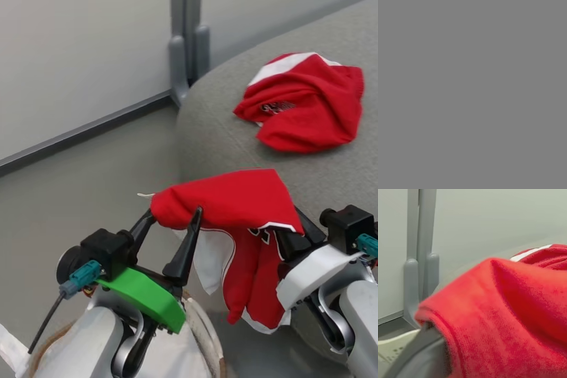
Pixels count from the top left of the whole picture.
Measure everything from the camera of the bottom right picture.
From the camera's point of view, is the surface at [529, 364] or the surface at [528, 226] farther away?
Between the surface at [528, 226] and the surface at [529, 364], the more distant from the lens is the surface at [528, 226].
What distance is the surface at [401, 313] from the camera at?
Seen from the camera, the surface at [401, 313] lies at a depth of 90.6 centimeters.
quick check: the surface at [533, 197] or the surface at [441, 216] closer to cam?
Comparing the surface at [533, 197] with the surface at [441, 216], the nearer to the camera is the surface at [441, 216].
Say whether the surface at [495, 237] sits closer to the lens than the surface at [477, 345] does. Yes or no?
No
